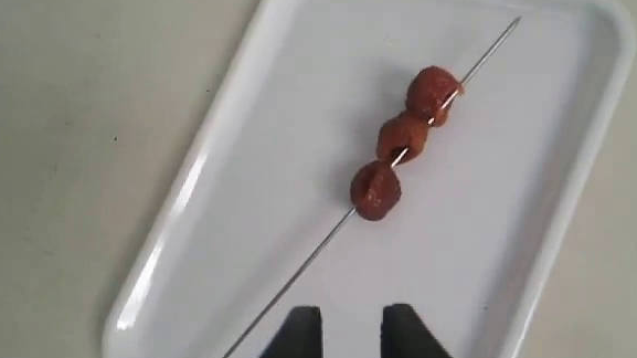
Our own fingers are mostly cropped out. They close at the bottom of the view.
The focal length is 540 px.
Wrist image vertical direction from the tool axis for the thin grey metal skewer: up
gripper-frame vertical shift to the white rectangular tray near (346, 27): up: 5.6 cm
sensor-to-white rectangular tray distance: 28.7 cm
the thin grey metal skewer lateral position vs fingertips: right: 5.8 cm
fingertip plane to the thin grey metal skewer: 15.8 cm
